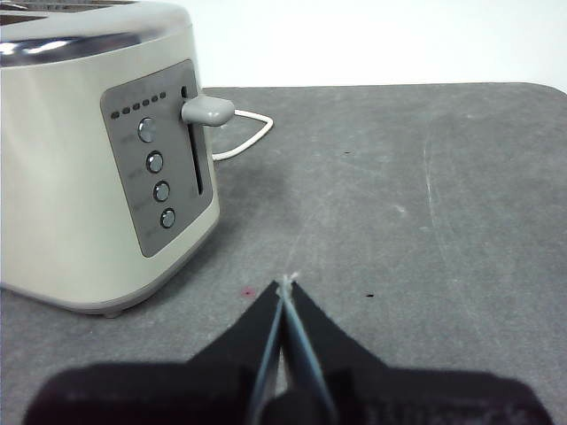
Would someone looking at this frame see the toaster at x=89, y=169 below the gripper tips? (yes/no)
no

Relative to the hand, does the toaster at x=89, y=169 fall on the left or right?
left

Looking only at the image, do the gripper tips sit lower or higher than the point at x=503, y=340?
higher

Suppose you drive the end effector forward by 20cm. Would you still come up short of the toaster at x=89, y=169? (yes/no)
no

